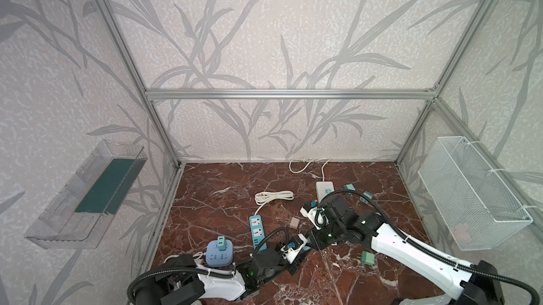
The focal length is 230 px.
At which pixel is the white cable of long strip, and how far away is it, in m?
(328, 159), 1.256 m
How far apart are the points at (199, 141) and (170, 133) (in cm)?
13.6
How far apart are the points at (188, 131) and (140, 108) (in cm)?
22.4
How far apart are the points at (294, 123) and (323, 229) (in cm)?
60.4
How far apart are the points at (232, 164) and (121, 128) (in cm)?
52.4
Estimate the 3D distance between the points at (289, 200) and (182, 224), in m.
0.485
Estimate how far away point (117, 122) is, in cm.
84.5
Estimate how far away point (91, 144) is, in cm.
71.9
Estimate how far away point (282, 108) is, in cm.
105.3
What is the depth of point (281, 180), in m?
1.175
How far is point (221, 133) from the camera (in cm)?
115.6
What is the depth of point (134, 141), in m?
0.938
